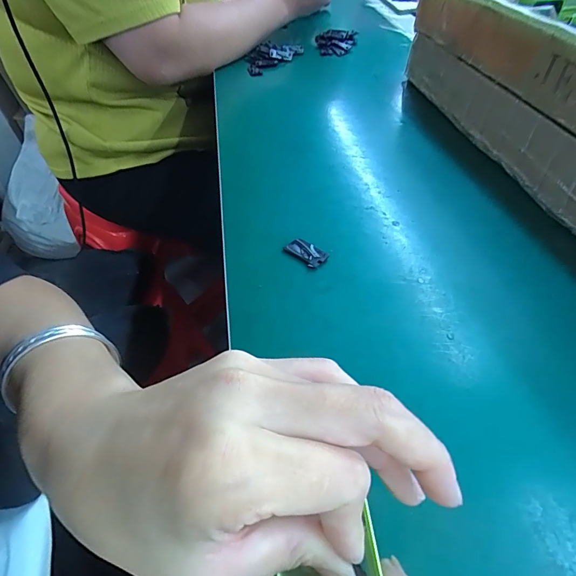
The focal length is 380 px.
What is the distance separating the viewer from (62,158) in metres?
0.66

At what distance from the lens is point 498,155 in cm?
33.3

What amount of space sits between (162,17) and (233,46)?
0.10 m

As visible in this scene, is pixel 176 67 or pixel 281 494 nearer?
pixel 281 494

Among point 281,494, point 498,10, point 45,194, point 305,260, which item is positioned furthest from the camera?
point 45,194

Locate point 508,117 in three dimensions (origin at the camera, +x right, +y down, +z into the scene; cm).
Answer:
(18.5, -14.2, 31.7)

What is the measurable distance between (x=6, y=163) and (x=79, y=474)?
169.6cm

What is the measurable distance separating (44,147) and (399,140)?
2.030ft

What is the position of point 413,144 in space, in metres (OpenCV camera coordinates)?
(0.182, -0.207, 0.548)

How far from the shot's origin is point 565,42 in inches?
10.02

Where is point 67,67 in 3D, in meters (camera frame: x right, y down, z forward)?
(-0.336, -0.336, 0.579)

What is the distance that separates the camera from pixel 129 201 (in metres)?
0.71

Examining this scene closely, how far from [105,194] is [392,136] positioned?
52.1cm

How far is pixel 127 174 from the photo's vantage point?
2.222 ft

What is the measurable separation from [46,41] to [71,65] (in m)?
0.04

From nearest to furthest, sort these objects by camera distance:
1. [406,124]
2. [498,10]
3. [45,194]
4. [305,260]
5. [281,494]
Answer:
[281,494], [305,260], [498,10], [406,124], [45,194]

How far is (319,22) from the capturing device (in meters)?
0.73

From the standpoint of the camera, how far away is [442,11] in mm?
347

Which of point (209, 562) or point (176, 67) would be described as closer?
point (209, 562)

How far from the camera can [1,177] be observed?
4.715 feet

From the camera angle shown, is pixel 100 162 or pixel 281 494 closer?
pixel 281 494

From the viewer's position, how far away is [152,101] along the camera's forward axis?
0.62 m

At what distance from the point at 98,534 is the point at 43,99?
28.13 inches
